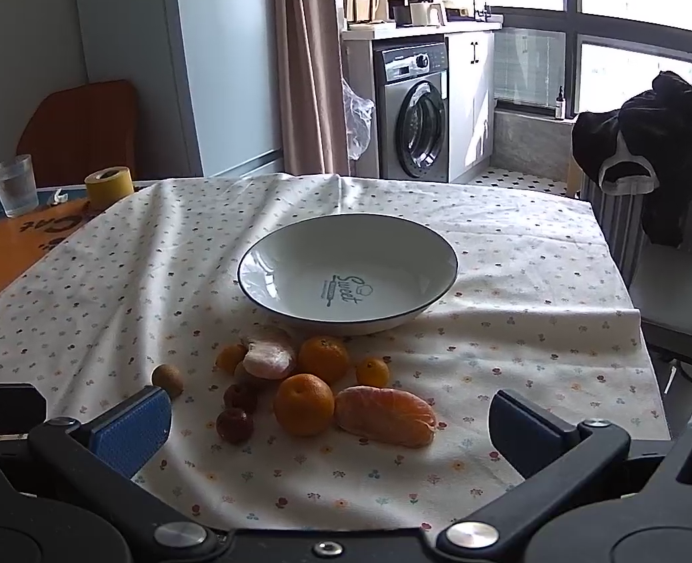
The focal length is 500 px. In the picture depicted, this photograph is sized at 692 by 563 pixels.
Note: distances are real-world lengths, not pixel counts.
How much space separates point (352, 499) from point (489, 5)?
10.167 ft

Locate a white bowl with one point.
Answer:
(347, 274)

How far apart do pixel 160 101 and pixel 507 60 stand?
2.361 m

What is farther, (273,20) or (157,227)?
(273,20)

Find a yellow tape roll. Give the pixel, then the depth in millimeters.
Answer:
(109, 186), 736 millimeters

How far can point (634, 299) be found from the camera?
974 millimetres

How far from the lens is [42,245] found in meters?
0.652

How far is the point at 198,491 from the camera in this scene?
0.949 feet

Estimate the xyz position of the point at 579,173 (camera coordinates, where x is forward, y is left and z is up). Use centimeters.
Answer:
(241.2, -124.9, 56.8)

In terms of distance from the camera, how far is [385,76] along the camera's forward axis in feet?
5.993

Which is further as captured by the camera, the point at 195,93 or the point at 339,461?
the point at 195,93

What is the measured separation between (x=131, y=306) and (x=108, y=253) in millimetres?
173

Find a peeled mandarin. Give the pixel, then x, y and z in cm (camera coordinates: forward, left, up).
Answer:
[385,416], at (33.1, -2.7, -9.2)

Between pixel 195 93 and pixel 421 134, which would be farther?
pixel 421 134

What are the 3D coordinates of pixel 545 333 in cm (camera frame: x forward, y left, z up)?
(41.2, -17.6, -4.6)

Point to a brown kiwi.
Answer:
(167, 379)

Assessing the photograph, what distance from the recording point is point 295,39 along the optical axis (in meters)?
1.365

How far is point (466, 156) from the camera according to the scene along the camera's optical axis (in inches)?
104.21

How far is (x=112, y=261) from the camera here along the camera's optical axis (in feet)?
1.904

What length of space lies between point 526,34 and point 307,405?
3.032 meters

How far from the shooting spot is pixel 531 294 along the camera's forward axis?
1.539ft
